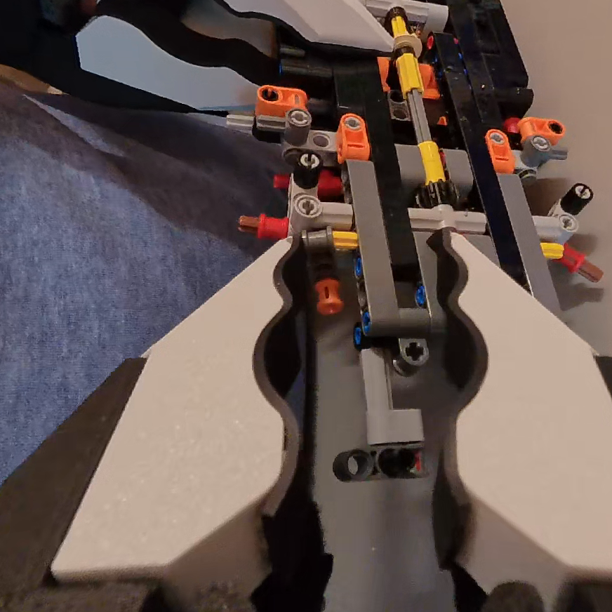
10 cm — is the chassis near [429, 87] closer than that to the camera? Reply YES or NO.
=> NO
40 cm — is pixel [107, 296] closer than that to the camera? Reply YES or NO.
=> YES
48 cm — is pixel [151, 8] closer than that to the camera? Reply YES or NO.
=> YES
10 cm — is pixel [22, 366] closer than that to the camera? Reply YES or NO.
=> NO
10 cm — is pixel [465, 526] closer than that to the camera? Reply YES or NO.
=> YES
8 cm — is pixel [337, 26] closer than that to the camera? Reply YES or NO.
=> NO
